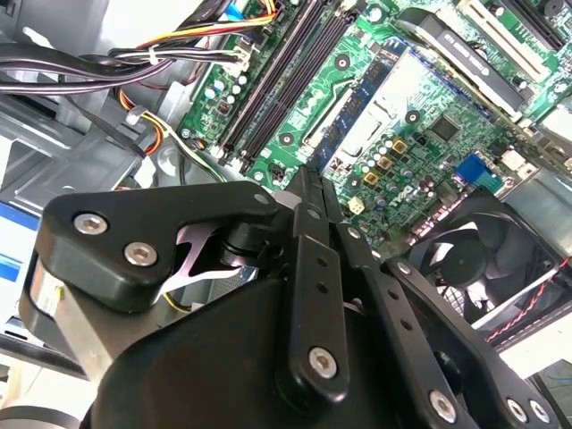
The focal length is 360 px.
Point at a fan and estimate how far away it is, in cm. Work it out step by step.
Location: (483, 259)
Edge pixels: (448, 286), (518, 223)
Apparent span = sqrt((518 - 448)^2 + (286 - 223)^2) = 94 px
Real span: about 6.2 cm
Distance = focal length * real span / apparent span = 360 * 6.2 / 94 = 23.7 cm
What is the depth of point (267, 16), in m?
0.224
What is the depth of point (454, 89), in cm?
27.5
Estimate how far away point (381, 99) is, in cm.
28.2
